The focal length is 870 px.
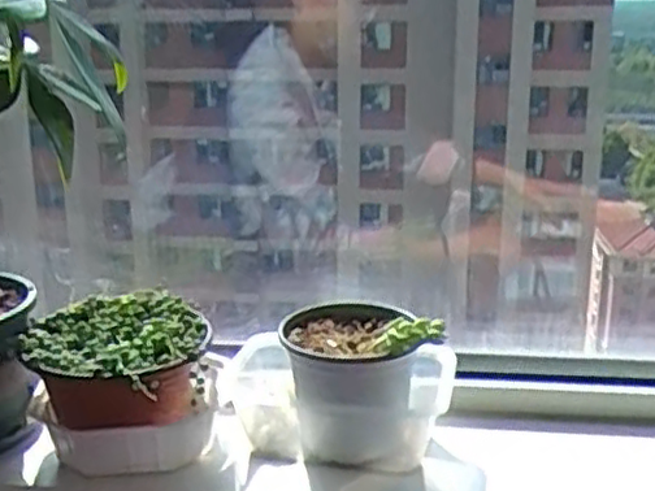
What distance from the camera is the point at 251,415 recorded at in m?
0.634

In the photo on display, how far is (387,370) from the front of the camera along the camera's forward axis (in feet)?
1.966

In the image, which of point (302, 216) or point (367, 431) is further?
point (302, 216)

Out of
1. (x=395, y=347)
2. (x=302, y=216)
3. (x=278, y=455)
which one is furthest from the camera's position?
(x=302, y=216)

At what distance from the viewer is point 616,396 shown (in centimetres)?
70.2

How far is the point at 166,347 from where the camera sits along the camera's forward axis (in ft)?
2.021

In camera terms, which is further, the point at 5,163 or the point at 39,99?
the point at 5,163

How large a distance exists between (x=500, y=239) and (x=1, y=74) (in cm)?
121.2

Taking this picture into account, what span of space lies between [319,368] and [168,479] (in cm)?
13.4

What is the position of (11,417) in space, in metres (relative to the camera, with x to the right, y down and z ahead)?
(-0.238, 0.130, 0.649)

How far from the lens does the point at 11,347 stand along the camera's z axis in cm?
62.9

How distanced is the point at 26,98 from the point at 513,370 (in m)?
0.436

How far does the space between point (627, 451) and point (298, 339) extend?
27.3cm

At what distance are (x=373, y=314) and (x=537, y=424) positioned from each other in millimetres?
162

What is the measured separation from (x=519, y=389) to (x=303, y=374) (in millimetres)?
191

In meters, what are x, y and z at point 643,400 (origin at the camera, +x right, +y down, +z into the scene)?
(0.253, 0.124, 0.701)

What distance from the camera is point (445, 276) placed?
5.686 feet

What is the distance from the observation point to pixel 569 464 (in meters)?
0.672

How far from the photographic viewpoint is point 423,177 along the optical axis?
1579mm

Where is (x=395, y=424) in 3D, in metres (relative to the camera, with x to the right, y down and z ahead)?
(0.048, 0.127, 0.620)

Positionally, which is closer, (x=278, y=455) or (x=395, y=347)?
(x=395, y=347)

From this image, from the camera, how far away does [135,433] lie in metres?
0.602

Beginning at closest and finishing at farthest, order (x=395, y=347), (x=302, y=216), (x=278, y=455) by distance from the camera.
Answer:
(x=395, y=347) < (x=278, y=455) < (x=302, y=216)
